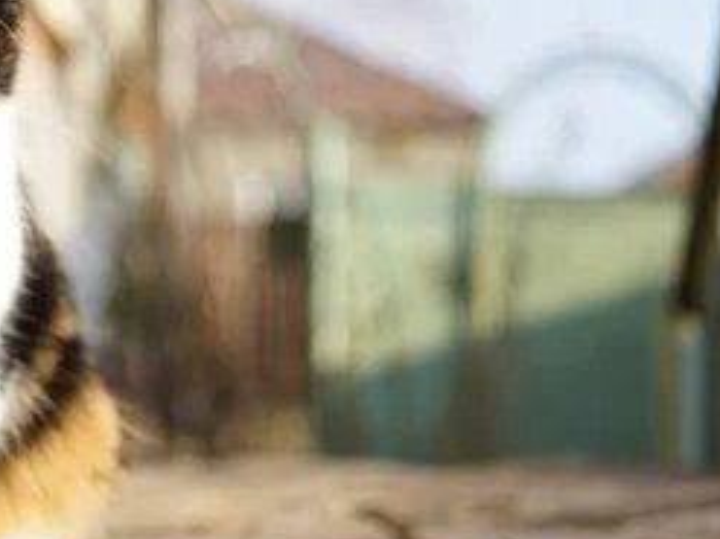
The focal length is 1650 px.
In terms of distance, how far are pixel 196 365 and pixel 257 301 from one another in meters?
1.42

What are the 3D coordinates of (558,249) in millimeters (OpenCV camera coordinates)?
(919, -97, 7809)

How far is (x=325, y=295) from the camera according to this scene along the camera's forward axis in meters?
7.65

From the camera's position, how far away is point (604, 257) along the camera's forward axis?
7823 millimetres

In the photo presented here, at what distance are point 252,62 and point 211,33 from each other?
411 mm

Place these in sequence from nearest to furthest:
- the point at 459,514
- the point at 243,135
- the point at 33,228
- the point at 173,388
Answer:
the point at 33,228, the point at 459,514, the point at 173,388, the point at 243,135

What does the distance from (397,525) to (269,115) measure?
524 inches

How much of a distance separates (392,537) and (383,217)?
16.3 ft

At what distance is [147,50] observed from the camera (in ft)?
23.7

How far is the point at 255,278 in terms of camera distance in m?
8.31

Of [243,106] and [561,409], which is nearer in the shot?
[561,409]

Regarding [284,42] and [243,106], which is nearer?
[284,42]

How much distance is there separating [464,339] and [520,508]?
449 cm

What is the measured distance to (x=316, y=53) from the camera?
59.3ft

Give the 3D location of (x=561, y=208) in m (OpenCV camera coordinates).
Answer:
(0.94, -0.29, 7.83)

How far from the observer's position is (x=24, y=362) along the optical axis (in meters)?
1.84

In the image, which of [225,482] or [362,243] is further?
[362,243]

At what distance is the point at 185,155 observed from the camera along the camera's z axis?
7.03m

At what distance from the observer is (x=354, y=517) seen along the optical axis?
3130 millimetres

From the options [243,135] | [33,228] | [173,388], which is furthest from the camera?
[243,135]

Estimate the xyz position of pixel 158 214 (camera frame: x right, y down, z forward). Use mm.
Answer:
(-850, -234, 6924)

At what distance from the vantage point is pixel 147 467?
15.5ft

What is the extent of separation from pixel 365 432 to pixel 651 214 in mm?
1704
